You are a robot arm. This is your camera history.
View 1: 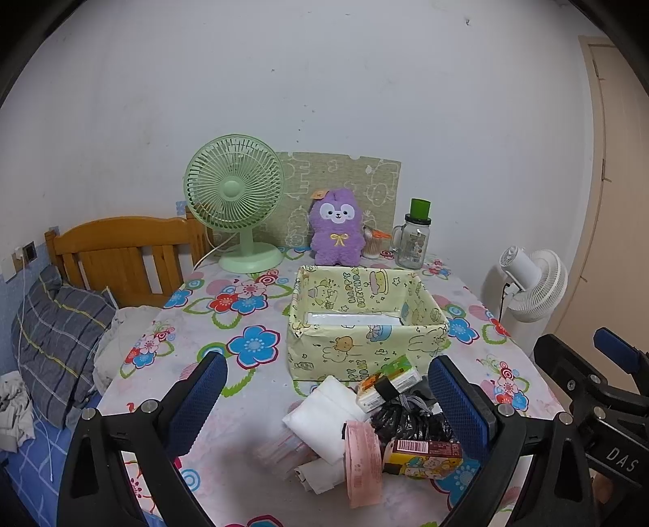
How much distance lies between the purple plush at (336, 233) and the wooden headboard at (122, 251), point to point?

30.0 inches

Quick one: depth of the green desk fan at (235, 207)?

18.4 inches

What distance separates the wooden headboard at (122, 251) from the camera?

26.3 inches

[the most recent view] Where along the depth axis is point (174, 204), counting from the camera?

25.6 inches

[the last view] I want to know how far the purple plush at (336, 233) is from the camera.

24.2 inches

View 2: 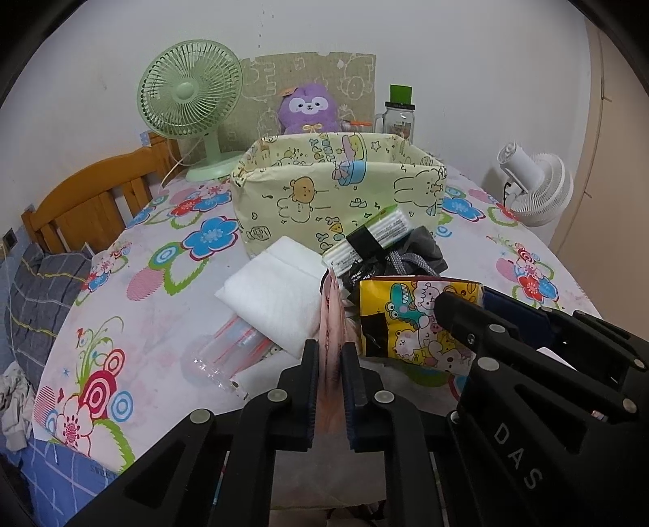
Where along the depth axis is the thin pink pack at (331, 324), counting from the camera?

5.2 inches

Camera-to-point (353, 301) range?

7.0 inches

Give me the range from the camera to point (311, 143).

11.6 inches

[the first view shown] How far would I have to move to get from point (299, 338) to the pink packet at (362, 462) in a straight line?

5.8 inches

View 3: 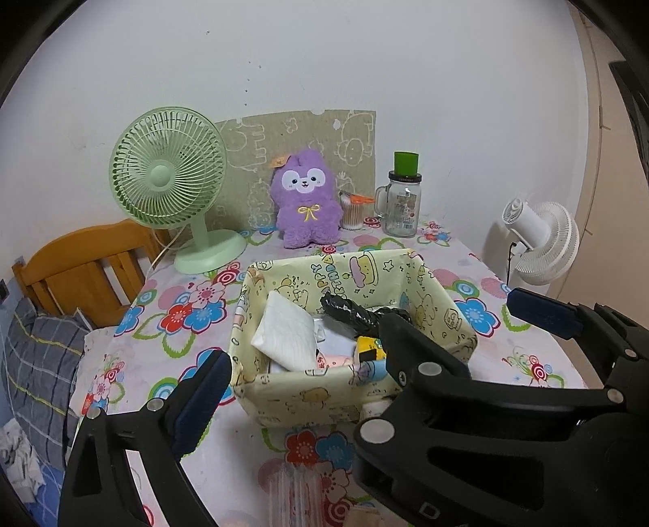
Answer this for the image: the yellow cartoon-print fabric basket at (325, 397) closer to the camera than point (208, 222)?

yep

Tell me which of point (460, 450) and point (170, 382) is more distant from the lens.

point (170, 382)

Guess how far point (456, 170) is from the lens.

23.5 inches

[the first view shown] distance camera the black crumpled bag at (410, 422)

9.0 inches

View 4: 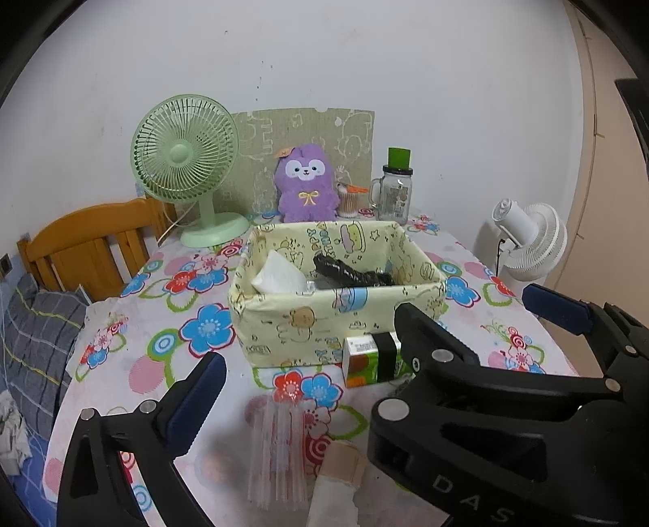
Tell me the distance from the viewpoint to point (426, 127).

22.4 inches

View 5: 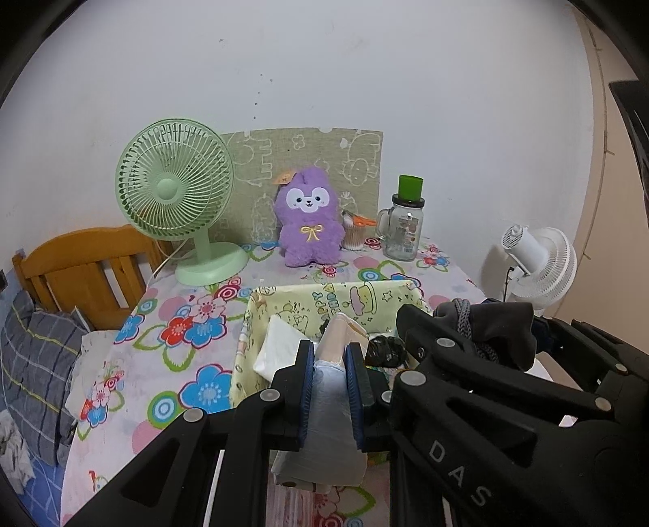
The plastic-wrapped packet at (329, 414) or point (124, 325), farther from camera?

point (124, 325)

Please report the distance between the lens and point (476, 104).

18.5 inches

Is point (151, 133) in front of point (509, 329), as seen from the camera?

nope

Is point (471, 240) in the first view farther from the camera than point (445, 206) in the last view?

yep

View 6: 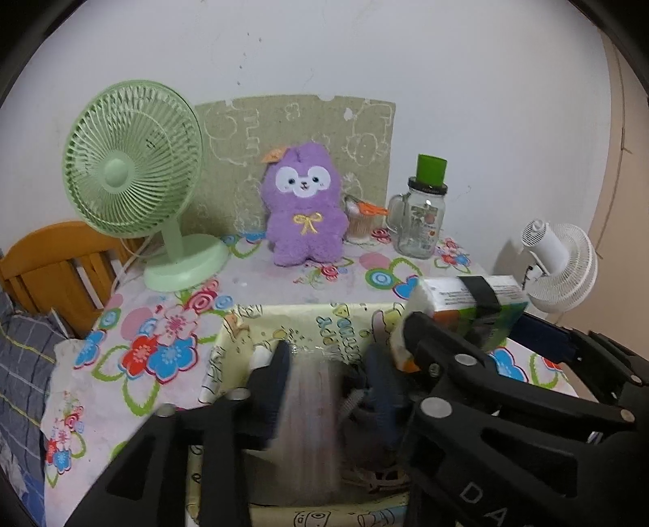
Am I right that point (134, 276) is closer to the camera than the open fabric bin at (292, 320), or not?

nope

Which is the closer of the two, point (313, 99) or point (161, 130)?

point (161, 130)

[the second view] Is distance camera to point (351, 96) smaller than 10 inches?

nope

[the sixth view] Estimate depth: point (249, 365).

7.3 inches

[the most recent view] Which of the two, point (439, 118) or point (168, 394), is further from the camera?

point (439, 118)

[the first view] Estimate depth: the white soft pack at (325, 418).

8.8 inches

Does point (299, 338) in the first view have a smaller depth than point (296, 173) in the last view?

yep

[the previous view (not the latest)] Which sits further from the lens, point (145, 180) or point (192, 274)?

point (192, 274)

